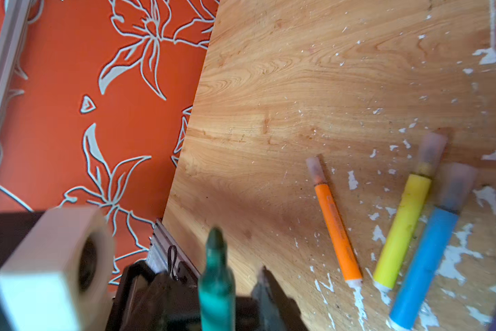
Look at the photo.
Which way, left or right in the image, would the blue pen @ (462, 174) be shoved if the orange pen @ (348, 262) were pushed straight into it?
right
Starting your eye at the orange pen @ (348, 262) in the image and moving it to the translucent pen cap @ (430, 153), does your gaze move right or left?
right
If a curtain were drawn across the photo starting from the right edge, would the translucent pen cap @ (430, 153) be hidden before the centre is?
yes
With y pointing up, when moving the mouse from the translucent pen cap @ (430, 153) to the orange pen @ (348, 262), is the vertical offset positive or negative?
negative
